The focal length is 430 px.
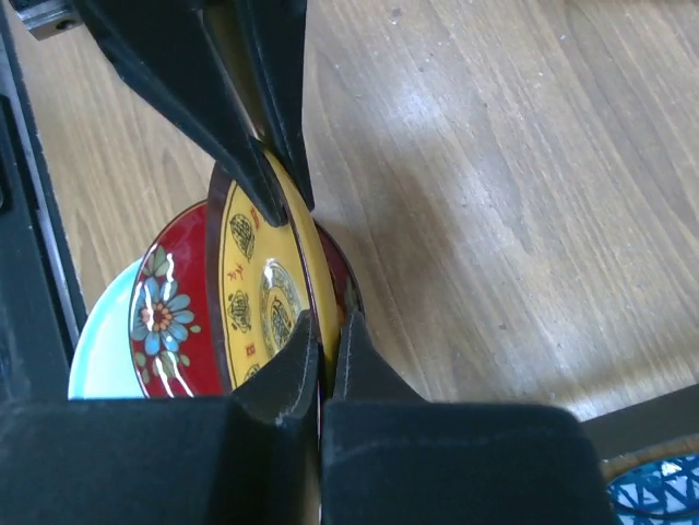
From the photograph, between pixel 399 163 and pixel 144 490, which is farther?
pixel 399 163

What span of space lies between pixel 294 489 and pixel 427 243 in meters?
0.217

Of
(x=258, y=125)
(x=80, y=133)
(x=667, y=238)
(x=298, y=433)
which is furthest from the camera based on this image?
(x=80, y=133)

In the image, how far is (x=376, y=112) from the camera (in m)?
0.281

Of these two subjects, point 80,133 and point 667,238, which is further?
point 80,133

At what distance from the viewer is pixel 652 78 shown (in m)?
0.238

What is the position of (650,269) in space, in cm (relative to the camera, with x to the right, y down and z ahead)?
(16.3, 0.3, 23.2)

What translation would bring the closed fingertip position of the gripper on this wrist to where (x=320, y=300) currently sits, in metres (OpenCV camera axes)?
(-0.003, -0.010, -0.029)

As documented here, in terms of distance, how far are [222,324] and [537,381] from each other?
18.0 centimetres

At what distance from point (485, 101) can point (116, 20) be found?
224 mm

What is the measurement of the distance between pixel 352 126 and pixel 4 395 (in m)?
0.354

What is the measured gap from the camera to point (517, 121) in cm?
25.6

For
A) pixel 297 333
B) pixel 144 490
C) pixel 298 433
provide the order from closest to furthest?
pixel 144 490, pixel 298 433, pixel 297 333

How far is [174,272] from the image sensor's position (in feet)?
0.895

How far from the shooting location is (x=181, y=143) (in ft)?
1.053

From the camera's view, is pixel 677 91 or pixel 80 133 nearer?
pixel 677 91

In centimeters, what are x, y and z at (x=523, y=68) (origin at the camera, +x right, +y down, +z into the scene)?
(10.4, -11.9, 25.8)

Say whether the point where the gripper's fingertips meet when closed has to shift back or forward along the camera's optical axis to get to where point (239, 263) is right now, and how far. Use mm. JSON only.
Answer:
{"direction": "forward", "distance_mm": 65}

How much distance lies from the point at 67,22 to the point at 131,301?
18.4 centimetres

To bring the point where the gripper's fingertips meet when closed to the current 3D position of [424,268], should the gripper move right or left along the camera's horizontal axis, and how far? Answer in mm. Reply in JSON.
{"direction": "right", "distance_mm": 50}

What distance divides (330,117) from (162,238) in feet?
0.444

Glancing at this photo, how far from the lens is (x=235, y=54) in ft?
0.427

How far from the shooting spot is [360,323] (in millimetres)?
134

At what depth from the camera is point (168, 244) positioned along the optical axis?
10.61 inches

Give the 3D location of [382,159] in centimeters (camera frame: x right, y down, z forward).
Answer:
(2.0, -6.8, 27.8)

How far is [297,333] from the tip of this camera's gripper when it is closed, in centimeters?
2.9

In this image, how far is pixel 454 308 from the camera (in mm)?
258
